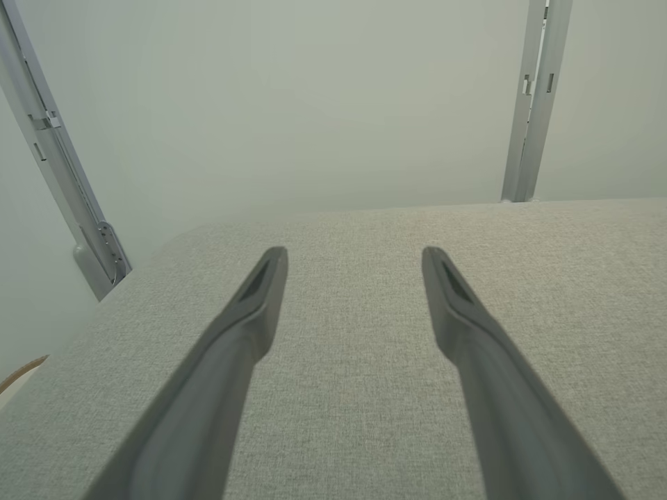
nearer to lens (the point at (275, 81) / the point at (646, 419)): the point at (646, 419)
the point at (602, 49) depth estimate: 60 cm
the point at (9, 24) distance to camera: 61 cm
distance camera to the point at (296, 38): 63 cm
